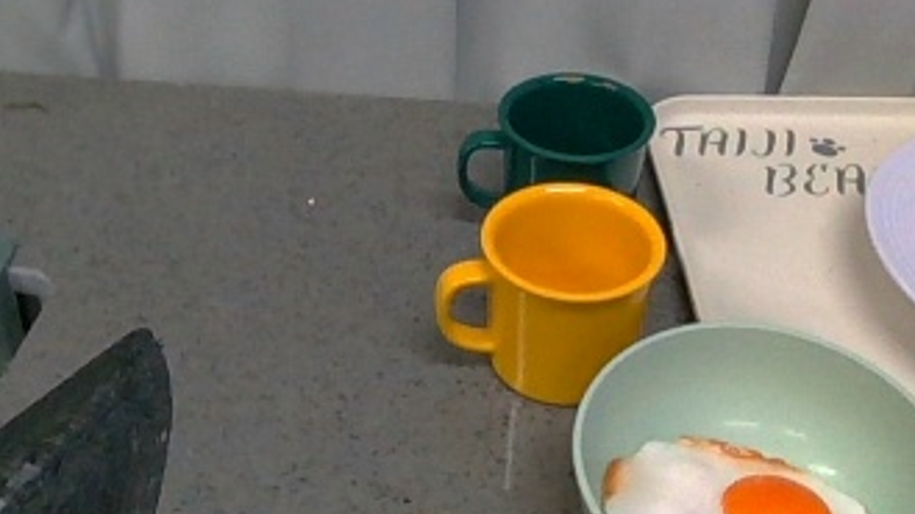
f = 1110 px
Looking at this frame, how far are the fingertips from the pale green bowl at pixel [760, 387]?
roughly 353 millimeters

